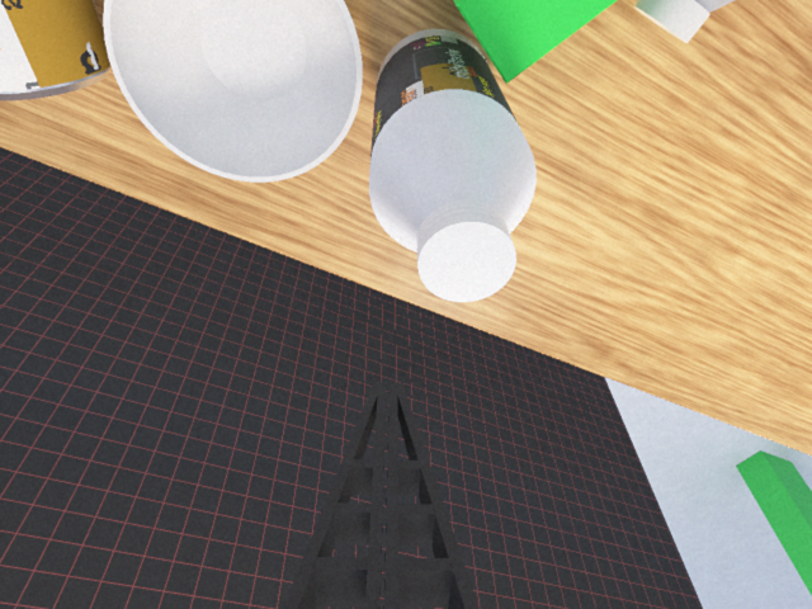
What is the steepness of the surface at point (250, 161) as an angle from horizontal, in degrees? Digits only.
65
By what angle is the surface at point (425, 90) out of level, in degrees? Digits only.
90
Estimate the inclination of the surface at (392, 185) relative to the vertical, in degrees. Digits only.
30
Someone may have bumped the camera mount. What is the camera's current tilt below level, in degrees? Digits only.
50
